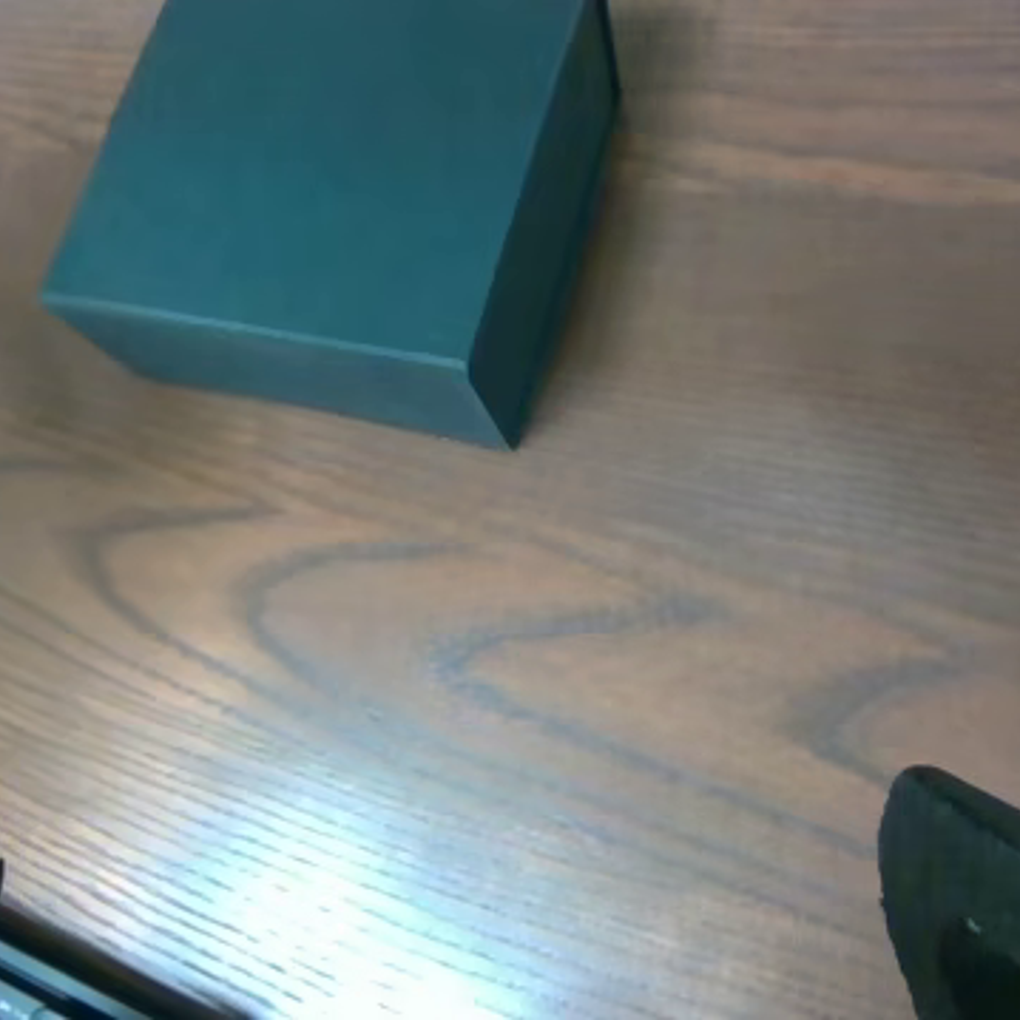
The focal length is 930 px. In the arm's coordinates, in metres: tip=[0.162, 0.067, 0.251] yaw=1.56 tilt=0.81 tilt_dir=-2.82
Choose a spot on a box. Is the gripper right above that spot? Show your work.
Box: at (319, 257)
Where the gripper would land: (654, 824)
Error right in the picture ≈ -0.101 m
Error up in the picture ≈ 0.202 m
Picture right, in the arm's axes = (cos(yaw), sin(yaw)) = (cos(1.56), sin(1.56)) = (0.011, 1.000)
Picture up, in the arm's axes = (-sin(yaw), cos(yaw)) = (-1.000, 0.011)
Move = error right * picture right + error up * picture up = -0.101 * (0.011, 1.000) + 0.202 * (-1.000, 0.011) = (-0.203, -0.099) m
New position = tip + move = (0.162, 0.067) + (-0.203, -0.099) = (-0.041, -0.032) m
Length of the move = sqrt((-0.203)^2 + (-0.099)^2) = 0.226 m
Lined up (within 0.02 m)? 0.226 >= 0.02, so no
